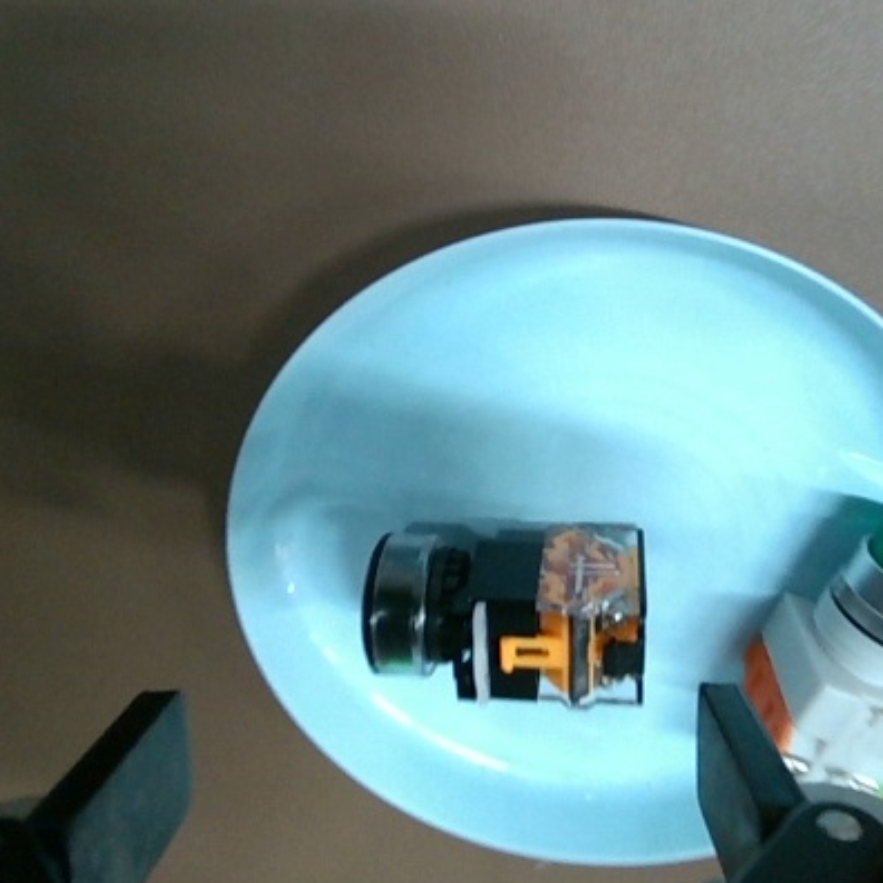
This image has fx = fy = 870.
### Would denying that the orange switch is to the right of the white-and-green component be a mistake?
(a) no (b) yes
a

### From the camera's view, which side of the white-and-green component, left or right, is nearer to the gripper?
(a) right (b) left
b

